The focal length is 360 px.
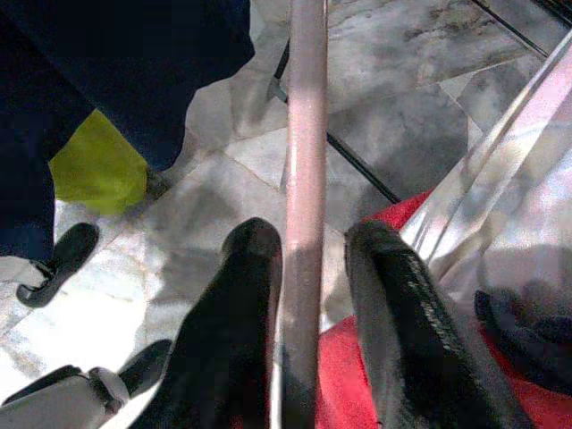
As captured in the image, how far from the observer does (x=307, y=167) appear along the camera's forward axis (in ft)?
0.319

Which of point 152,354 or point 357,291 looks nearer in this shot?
point 357,291

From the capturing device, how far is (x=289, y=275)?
0.305 ft

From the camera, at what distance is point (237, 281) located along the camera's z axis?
72 mm

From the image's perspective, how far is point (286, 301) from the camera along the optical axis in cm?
9.1

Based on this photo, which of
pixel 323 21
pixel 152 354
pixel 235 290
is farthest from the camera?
pixel 152 354

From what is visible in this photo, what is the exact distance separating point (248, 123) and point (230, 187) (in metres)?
0.150

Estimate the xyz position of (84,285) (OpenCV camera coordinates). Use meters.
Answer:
(-0.393, 0.146, 0.694)

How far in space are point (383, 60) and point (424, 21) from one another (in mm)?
156

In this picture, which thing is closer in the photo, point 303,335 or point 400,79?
point 303,335

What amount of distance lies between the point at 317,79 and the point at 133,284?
2.285 ft

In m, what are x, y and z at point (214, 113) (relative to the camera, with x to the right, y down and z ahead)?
(-0.159, -0.213, 0.792)

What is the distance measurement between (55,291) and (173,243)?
0.753ft

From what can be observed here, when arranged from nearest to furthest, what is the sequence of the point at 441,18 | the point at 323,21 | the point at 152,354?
the point at 323,21
the point at 152,354
the point at 441,18

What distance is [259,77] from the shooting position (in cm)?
81.9

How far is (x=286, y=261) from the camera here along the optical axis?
9.5cm

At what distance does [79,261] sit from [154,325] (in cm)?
18.8

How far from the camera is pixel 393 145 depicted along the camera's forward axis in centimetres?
80.7

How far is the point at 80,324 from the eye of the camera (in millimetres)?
676

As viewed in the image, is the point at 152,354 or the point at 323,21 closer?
the point at 323,21

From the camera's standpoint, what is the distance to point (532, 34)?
0.891 m

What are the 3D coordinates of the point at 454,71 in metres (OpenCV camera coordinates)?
(0.400, -0.331, 0.861)

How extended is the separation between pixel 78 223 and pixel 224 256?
73.2 cm
